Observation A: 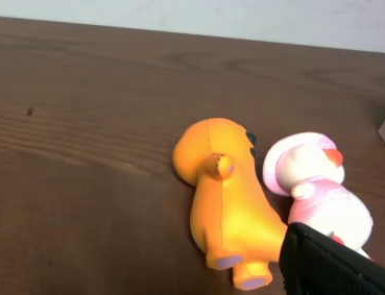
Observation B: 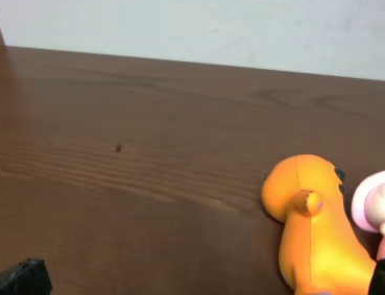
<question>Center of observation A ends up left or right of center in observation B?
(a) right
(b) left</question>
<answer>(a)</answer>
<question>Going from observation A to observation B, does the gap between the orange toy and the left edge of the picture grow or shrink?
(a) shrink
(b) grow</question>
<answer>(b)</answer>
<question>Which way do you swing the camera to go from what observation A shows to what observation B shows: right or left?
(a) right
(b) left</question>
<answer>(b)</answer>
